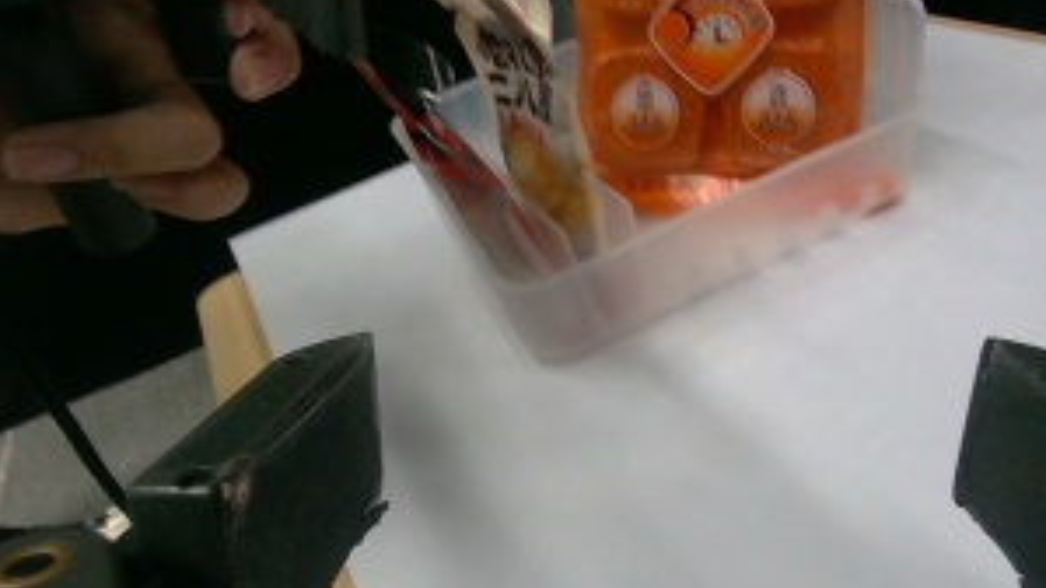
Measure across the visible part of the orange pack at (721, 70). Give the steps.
Actual size ≈ 14.2 cm
Endpoints: (582, 70), (862, 70)
Size in the image = 862 - 582 = 280 px
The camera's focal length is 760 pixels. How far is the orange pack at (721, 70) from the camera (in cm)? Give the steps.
Depth = focal length · actual size / size in the image = 760 · 14.2 / 280 = 38.5 cm
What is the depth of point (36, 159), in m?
0.202
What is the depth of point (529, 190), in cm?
33.5
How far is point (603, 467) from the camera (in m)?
0.296
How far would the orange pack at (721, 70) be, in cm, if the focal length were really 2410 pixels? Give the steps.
Depth = focal length · actual size / size in the image = 2410 · 14.2 / 280 = 122.2 cm
